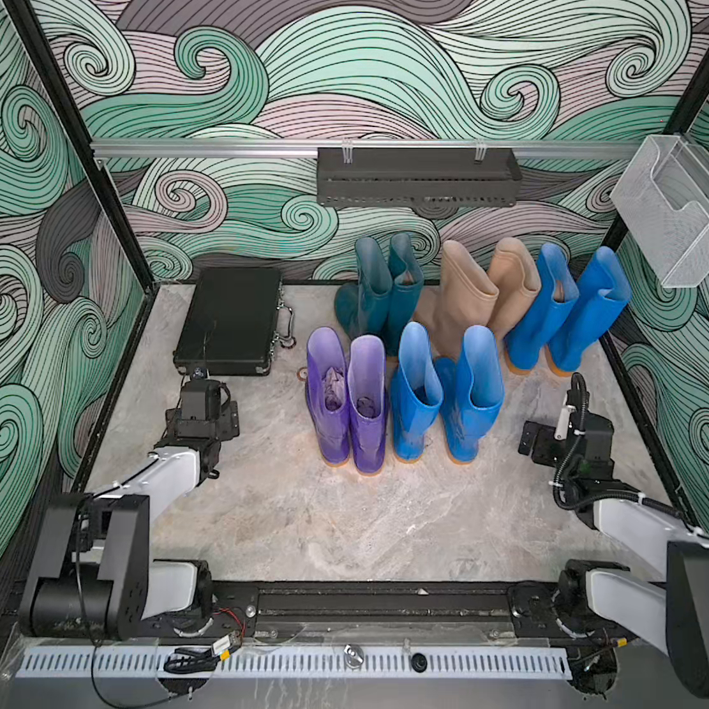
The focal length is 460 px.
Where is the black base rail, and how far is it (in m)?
(238, 606), 0.750 m
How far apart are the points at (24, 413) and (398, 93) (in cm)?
90.3
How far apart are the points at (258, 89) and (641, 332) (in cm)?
98.8
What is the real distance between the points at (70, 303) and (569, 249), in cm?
118.4
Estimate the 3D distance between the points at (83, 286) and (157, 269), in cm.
27.4
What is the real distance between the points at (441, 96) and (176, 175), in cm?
59.5
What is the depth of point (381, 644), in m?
0.723
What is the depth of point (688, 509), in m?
0.905
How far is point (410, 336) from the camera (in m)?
0.815
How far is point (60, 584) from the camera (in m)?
0.426
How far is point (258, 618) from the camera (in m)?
0.748
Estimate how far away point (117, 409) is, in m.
1.001
